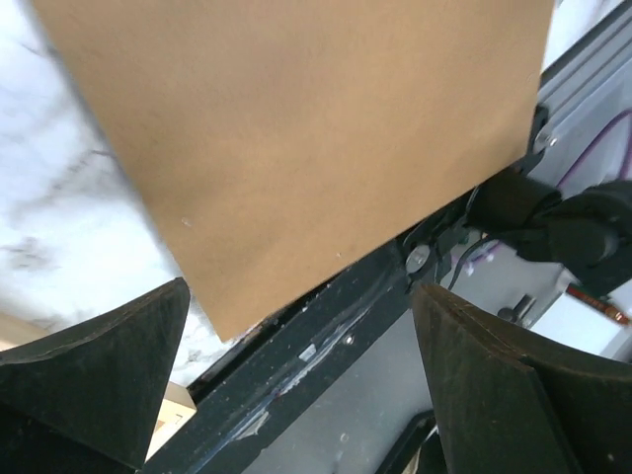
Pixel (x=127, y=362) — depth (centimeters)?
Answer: The estimated depth of pixel (x=127, y=362) from the camera is 9.8 centimetres.
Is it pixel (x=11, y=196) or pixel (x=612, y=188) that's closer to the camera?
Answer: When pixel (x=11, y=196) and pixel (x=612, y=188) are compared by distance to the camera, the closer is pixel (x=11, y=196).
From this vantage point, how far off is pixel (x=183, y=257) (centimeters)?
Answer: Pixel (x=183, y=257) has a depth from the camera of 20.2 centimetres.
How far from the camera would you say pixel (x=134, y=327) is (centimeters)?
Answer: From the lens, pixel (x=134, y=327) is about 10.2 centimetres away.
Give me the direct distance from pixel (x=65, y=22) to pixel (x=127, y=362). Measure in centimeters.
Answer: A string stretched from pixel (x=65, y=22) to pixel (x=127, y=362) would measure 12.0 centimetres.
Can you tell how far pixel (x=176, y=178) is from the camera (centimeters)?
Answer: Pixel (x=176, y=178) is at a depth of 18.1 centimetres.
